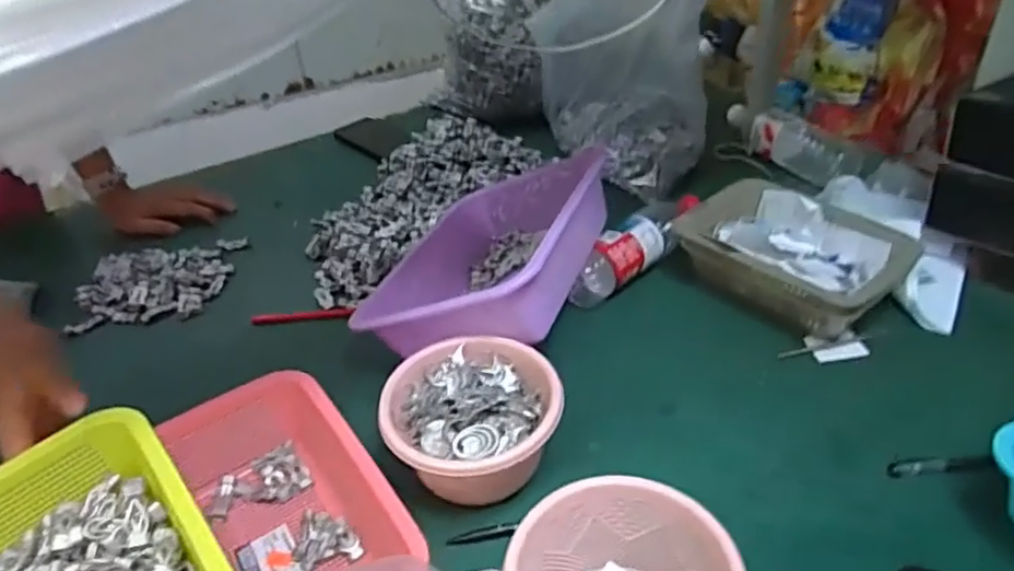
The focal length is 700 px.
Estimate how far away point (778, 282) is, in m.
0.749
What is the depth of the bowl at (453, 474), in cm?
60.9
